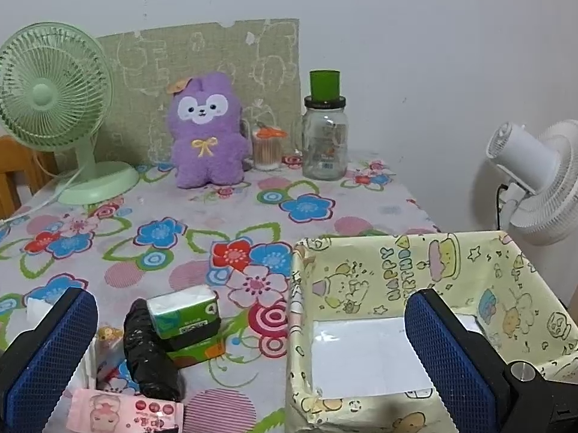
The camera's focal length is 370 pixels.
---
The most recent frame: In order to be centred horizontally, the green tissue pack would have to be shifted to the right.
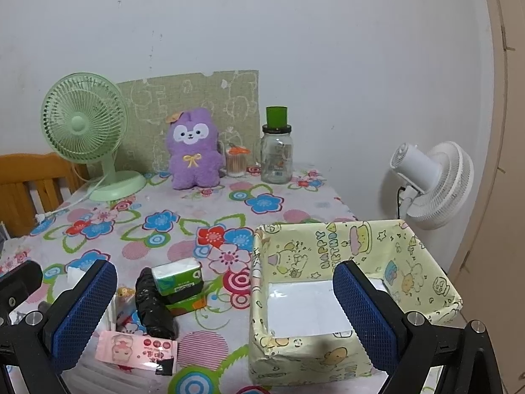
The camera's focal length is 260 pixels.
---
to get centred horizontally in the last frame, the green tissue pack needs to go right.
